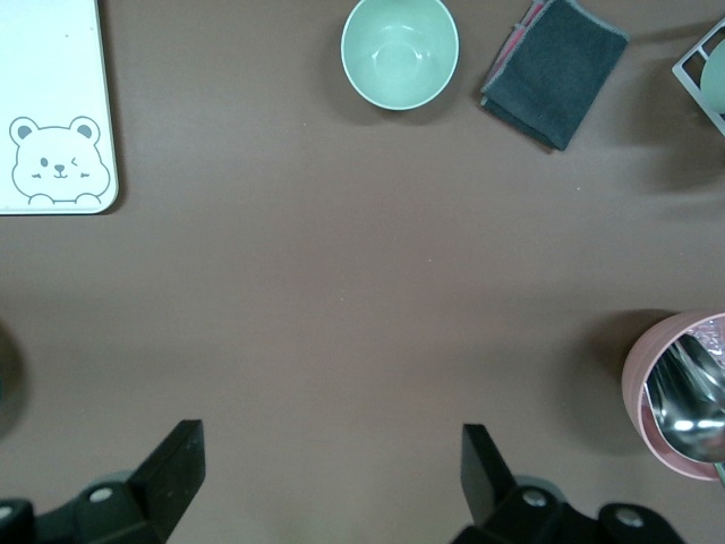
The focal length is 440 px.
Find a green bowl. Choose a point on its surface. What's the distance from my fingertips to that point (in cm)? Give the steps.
Where the fingertips would meet: pixel (336, 433), depth ≈ 16.4 cm
Green bowl: pixel (399, 48), depth ≈ 47.6 cm
Forward = object depth − fingertip depth = 47.6 − 16.4 = 31.2 cm
Right of the fingertips ≈ 4.8 cm
Down from the fingertips ≈ -30.6 cm
Total distance = √(forward² + right² + down²) = √(31.2² + 4.8² + (-30.6)²) = 44.0 cm
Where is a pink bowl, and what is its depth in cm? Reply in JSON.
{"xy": [655, 340], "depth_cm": 47.6}
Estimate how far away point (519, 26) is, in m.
0.48
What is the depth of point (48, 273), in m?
0.54
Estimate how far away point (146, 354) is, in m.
0.56
